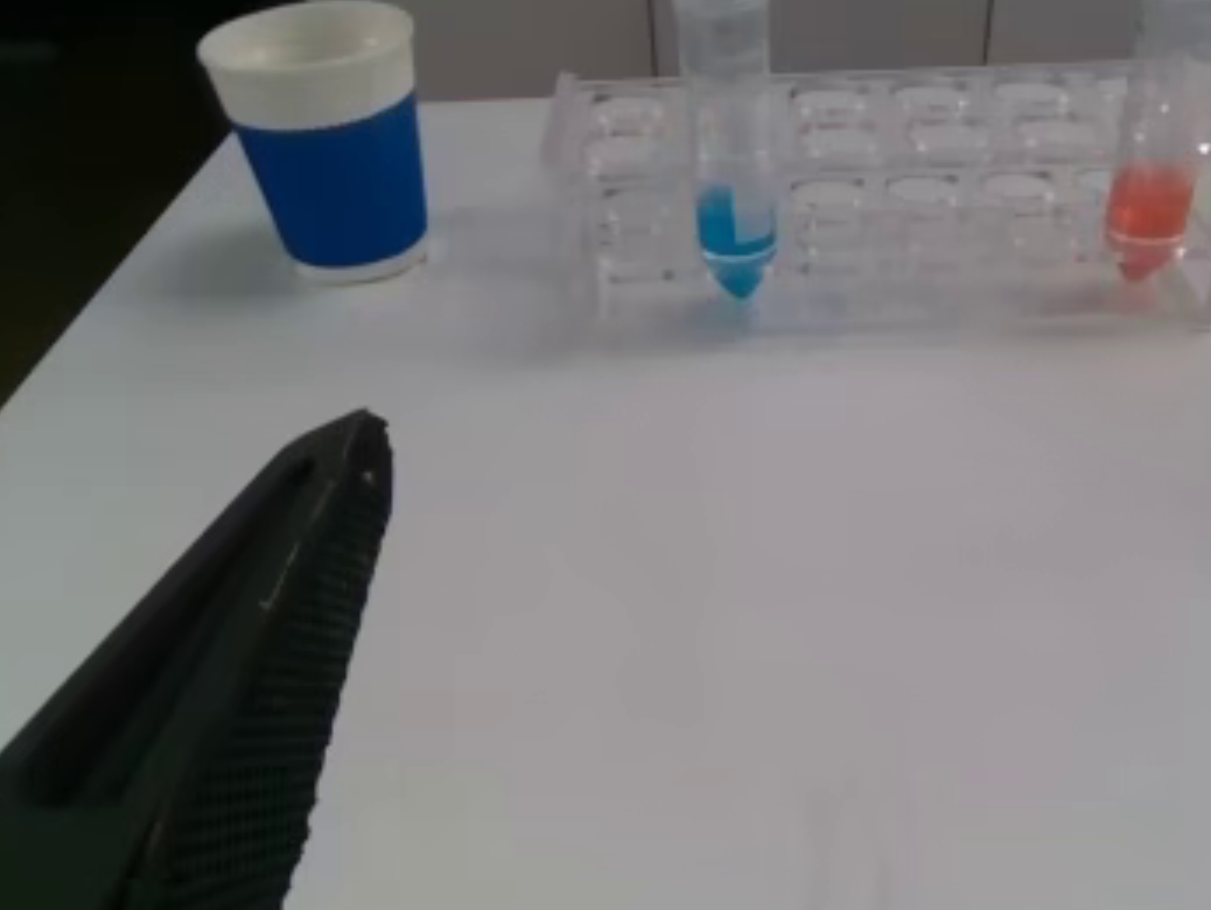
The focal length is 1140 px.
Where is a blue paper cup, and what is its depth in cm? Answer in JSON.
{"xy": [334, 78], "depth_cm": 40.3}
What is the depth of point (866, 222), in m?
0.396
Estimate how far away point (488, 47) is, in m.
1.229
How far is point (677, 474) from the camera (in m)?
0.365
